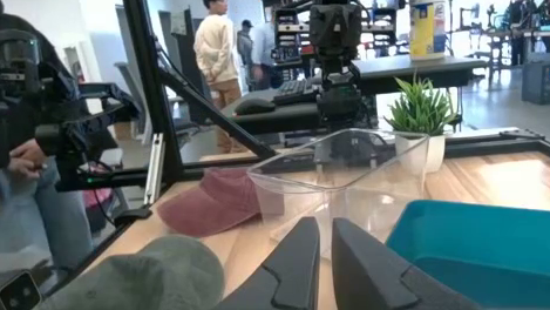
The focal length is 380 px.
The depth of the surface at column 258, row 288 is 6.4 cm.
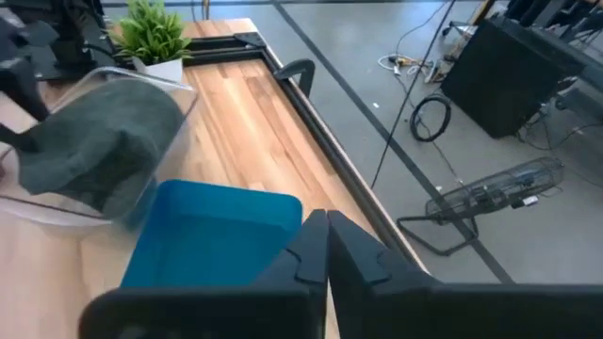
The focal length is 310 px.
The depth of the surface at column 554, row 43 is 190.2 cm.
